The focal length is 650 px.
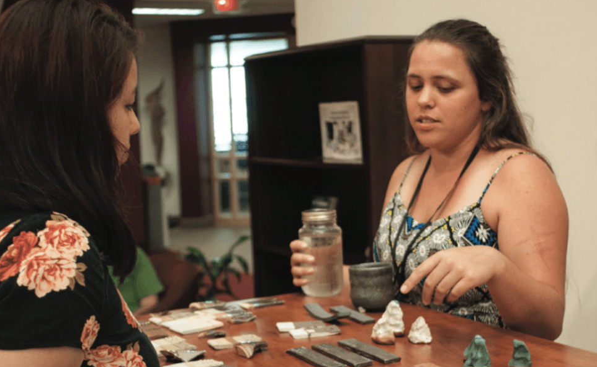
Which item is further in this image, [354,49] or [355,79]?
[355,79]

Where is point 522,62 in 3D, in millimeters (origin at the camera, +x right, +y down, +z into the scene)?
(821, -442, 2399)

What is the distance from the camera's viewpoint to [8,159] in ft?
2.83

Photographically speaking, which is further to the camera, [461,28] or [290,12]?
[290,12]

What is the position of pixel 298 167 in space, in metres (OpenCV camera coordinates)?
(0.00, -0.08, 3.10)

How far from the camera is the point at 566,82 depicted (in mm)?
2261

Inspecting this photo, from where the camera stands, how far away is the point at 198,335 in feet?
4.41

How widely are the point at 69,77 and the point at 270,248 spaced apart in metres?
2.20

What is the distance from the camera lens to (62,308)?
30.6 inches

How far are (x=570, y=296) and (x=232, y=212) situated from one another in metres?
8.57

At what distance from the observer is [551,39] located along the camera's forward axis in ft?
7.51

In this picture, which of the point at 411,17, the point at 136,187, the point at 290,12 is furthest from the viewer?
the point at 290,12

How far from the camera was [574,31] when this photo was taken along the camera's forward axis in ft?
7.25

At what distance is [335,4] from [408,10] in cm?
57

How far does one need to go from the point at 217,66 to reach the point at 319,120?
25.1 feet

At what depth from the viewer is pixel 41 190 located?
0.85 m

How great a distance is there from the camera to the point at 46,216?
814 millimetres

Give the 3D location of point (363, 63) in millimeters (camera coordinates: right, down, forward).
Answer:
(232, -430, 2344)

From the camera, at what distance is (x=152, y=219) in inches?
330

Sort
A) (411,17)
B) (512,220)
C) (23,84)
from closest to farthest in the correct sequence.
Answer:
(23,84) < (512,220) < (411,17)

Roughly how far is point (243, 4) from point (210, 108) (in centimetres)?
269

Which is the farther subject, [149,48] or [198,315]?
[149,48]

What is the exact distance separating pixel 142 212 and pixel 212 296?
334 centimetres
